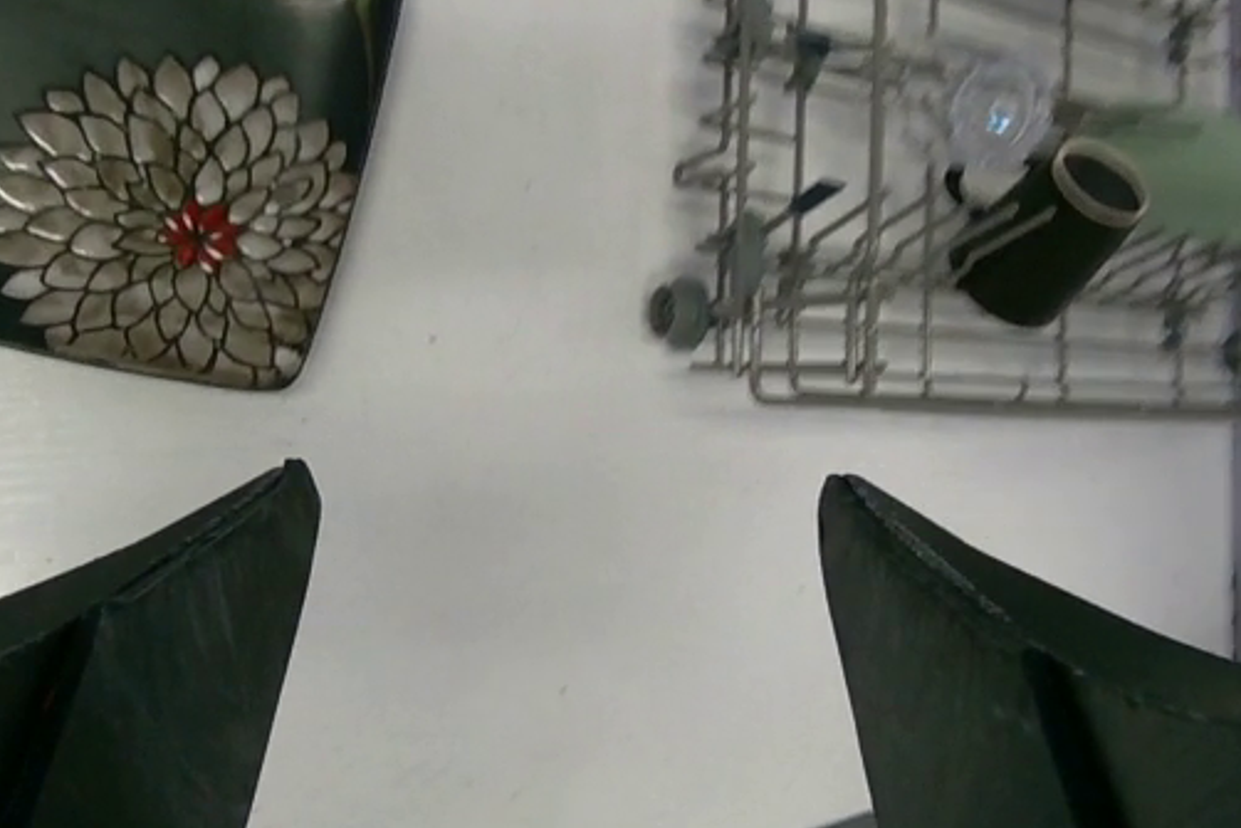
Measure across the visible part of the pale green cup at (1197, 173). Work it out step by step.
Physical size ≈ 6.6 cm
Opposite edges: (1188, 235), (1208, 111)
Apparent size = √((1208 − 1188)² + (235 − 111)²) = 126 px
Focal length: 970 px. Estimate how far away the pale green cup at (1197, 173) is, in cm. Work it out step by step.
Depth = focal length × physical size ÷ apparent size = 970 × 6.6 ÷ 126 = 50.8 cm
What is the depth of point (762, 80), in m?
0.505
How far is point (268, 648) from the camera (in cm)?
13.0
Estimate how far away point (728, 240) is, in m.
0.429
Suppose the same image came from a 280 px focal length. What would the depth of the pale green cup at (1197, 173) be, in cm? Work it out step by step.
Depth = focal length × physical size ÷ apparent size = 280 × 6.6 ÷ 126 = 14.7 cm
